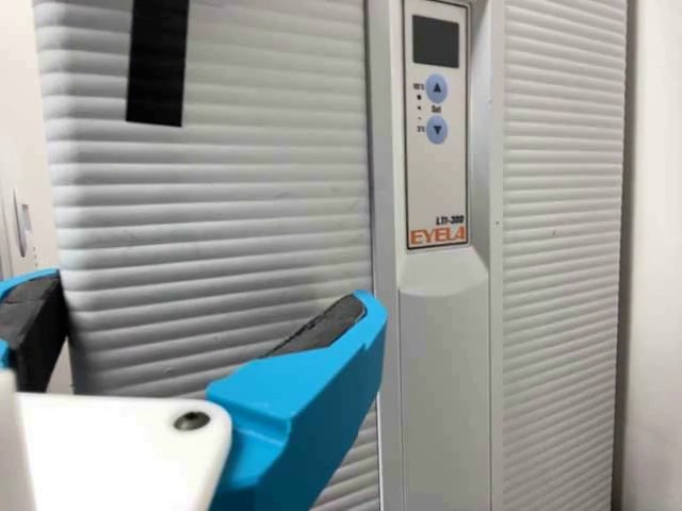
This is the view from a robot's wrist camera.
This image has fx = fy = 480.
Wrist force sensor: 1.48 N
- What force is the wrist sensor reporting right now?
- The wrist sensor is reporting 1.48 N.
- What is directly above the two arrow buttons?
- A small dark display screen
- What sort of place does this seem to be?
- Indoors, probably a laboratory
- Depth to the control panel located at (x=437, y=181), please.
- 7.3 inches.
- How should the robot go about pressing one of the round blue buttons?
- Gently, with one fingertip
